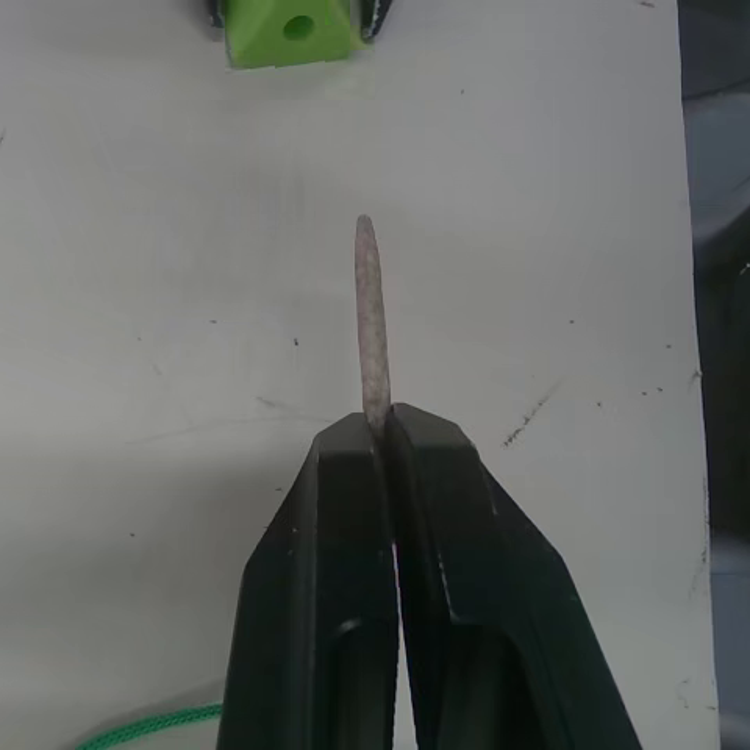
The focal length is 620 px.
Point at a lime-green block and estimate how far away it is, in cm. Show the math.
Location: (267, 32)
Opposite edges: (225, 34), (352, 34)
Span in the image = 352 - 225 = 127 px
Physical span ~ 3.0 cm
Depth = focal length * physical span / span in the image = 620 * 3.0 / 127 = 14.6 cm
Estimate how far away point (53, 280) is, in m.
0.128
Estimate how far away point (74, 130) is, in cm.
13.8
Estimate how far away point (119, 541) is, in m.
0.117
